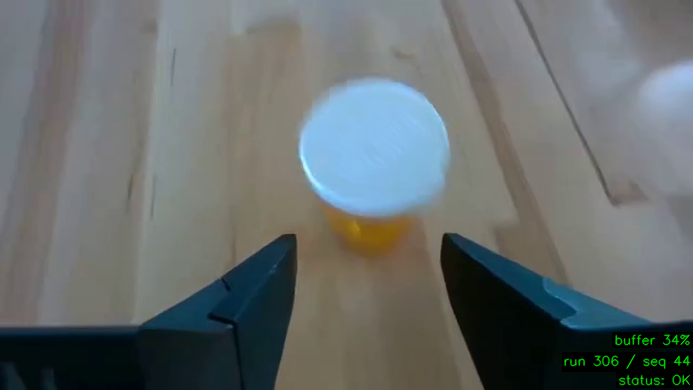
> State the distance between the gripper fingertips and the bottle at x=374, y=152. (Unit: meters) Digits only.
0.032
